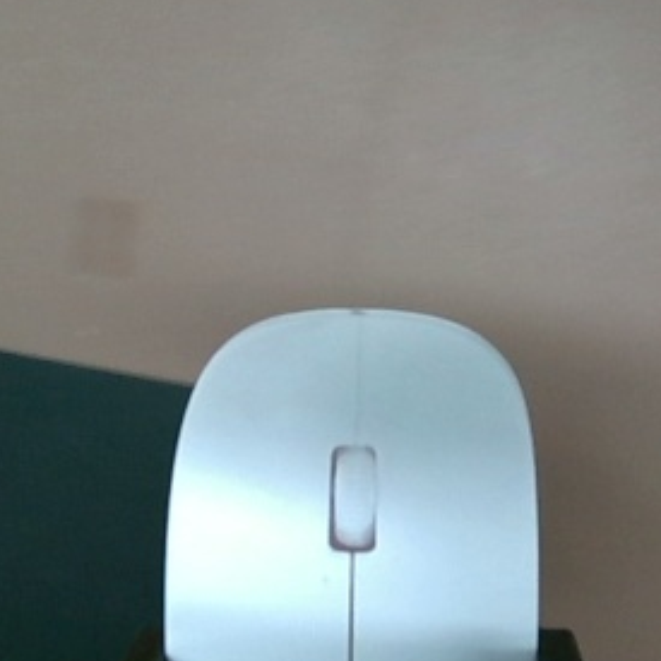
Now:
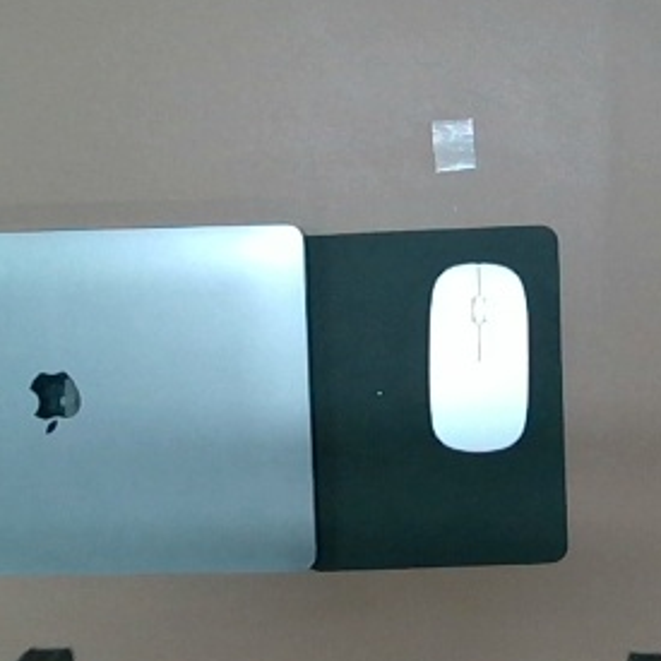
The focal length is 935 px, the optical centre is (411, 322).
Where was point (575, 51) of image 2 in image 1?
[307, 132]
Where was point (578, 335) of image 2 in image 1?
hidden
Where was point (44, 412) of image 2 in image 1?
out of view
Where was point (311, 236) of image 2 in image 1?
out of view
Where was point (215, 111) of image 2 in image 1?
out of view
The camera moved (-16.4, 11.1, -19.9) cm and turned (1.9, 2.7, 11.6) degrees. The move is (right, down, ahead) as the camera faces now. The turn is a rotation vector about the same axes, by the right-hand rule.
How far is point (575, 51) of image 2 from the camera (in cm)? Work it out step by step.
Match in image 1: (307, 132)
Lens distortion: small
Without the rotation = (307, 132) rotated by (-1.9, -2.7, -11.6) degrees = (230, 192)
Disparity in x = 230 - 575 = -345 px
Pixels from centre = 230 - 411 = -181 px
Depth = (focal length * move right - pixels from centre * move ahead) / disparity = (935 * (-16.4) - (-181) * (-19.9)) / (-345) = (-15334 - 3601.9) / (-345) = -18935.9 / (-345) = 54.9 cm
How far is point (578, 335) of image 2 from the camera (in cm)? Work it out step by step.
Match in image 1: hidden, so can't triangulate
Depth by eye ≈ 56.1 cm
